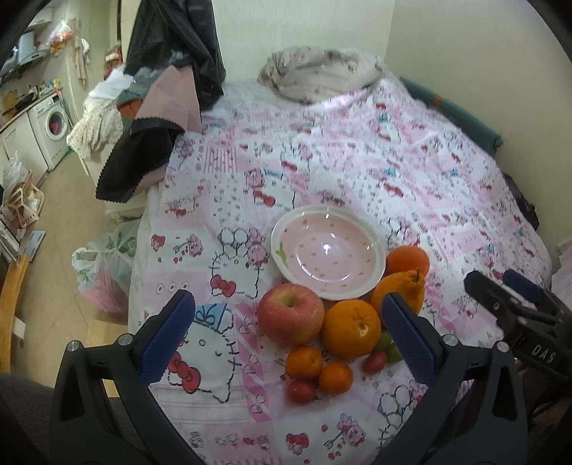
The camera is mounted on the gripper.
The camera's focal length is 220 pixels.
gripper aperture needed for the red apple (centimetres)? Just the number.
Answer:
7.9
Length of the straight line joining the round orange near (350, 333) and the plastic bag near (104, 265) (centimetres)? Just the number.
Answer:
74.2
